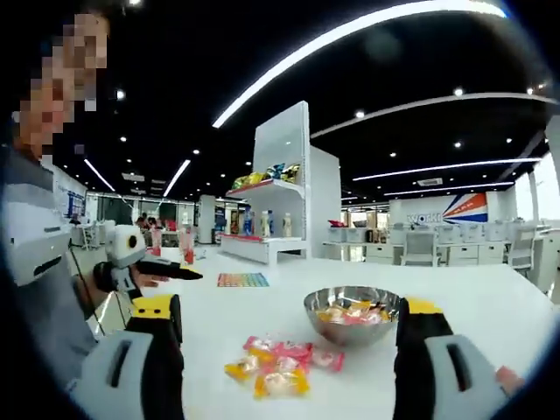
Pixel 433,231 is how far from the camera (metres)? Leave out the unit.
1.66
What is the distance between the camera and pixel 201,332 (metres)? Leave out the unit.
0.31
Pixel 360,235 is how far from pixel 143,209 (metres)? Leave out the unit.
7.22
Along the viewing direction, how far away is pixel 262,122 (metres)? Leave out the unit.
3.16
